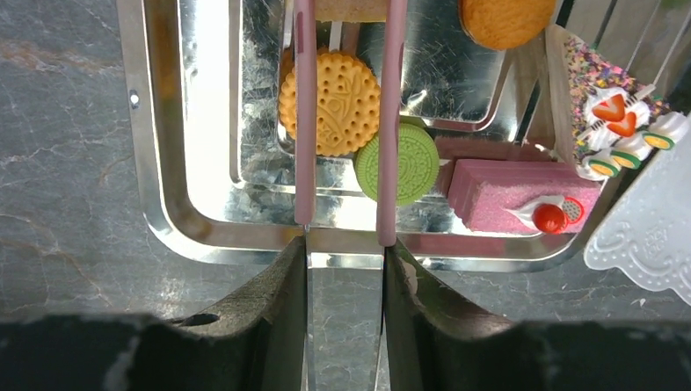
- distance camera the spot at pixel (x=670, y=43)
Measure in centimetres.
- 18.2 centimetres
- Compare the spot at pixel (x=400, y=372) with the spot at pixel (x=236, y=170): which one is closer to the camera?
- The spot at pixel (x=400, y=372)
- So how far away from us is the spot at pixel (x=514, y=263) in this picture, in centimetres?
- 23.4 centimetres
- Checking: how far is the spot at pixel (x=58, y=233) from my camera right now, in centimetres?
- 20.1 centimetres
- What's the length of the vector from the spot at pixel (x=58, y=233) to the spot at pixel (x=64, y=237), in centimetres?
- 0.4 centimetres
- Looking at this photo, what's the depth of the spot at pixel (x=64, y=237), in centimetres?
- 20.3 centimetres
